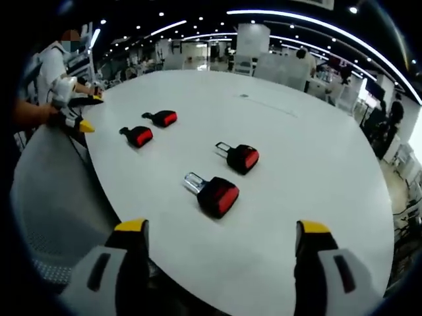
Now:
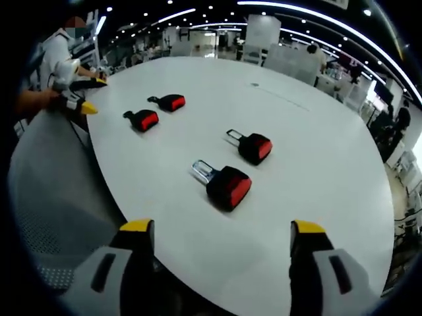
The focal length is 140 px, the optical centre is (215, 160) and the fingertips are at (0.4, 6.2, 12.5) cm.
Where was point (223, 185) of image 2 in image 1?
[211, 195]
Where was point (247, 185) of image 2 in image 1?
[235, 193]
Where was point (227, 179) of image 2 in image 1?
[214, 189]
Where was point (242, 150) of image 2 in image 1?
[230, 161]
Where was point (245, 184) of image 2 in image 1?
[232, 192]
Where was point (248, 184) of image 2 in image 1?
[235, 193]
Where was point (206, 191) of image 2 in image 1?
[197, 201]
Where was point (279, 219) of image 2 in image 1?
[271, 225]
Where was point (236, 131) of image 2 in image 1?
[225, 143]
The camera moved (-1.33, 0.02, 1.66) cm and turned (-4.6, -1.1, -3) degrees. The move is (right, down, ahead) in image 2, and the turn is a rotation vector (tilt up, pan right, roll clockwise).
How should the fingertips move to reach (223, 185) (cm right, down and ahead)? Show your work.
Same point in image 1: (211, 195)
Lens distortion: small
Without the rotation = (211, 195) rotated by (4.6, 1.1, 3) degrees = (212, 183)
Shift in x = 212 - 223 = -11 px
Pixels from centre = 212 - 215 = -3 px
Depth = (focal length · move right - pixels from centre · move ahead) / shift = (140 · (-1.33) - (-3) · 1.66) / (-11) = (-186.2 - (-4.98)) / (-11) = -181.22 / (-11) = 16.5 cm
Right of the camera = (x - centre x) · depth / focal length = (223 - 215) · 16.5 / 140 = 0.9 cm
Down from the camera = (y - centre y) · depth / focal length = (185 - 160) · 16.5 / 140 = 2.9 cm
Offset = (right, down, depth) - fingertips = (0.9, 2.9, 16.5) - (0.4, 6.2, 12.5) = (0.5, -3.3, 4.0) cm
Between the fingers? no
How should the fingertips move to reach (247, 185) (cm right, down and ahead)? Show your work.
Same point in image 1: (235, 193)
Lens distortion: too large to triangulate
Depth ≈ 18.0 cm
Right of the camera ≈ 4.3 cm
Down from the camera ≈ 3.3 cm
Offset = (right, down, depth) - fingertips = (4.3, 3.3, 18.0) - (0.4, 6.2, 12.5) = (3.9, -2.9, 5.5) cm
Between the fingers? no
